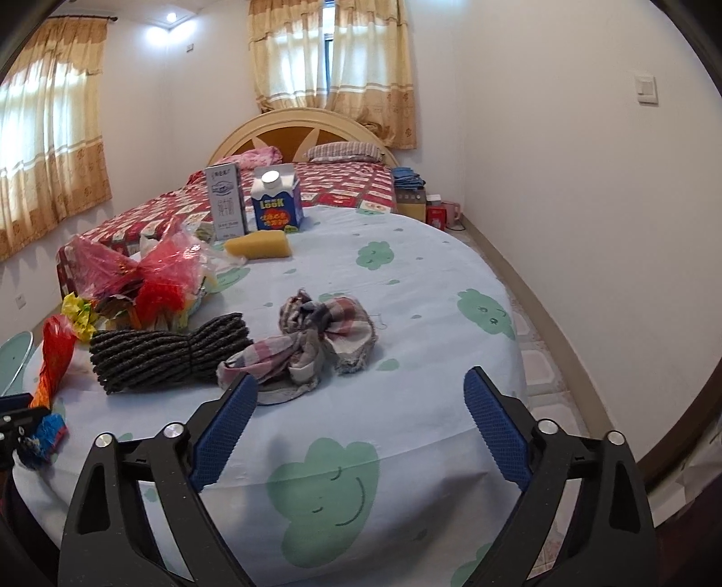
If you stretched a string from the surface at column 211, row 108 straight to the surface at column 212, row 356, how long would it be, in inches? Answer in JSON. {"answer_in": 123.2}
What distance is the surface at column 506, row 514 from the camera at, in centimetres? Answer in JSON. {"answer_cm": 8.1}
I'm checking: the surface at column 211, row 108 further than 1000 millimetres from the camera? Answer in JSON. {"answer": true}
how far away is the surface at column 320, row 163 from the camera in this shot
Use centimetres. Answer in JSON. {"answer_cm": 201.2}
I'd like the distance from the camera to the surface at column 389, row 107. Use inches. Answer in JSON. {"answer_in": 80.1}
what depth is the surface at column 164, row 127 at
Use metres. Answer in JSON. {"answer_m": 2.105}
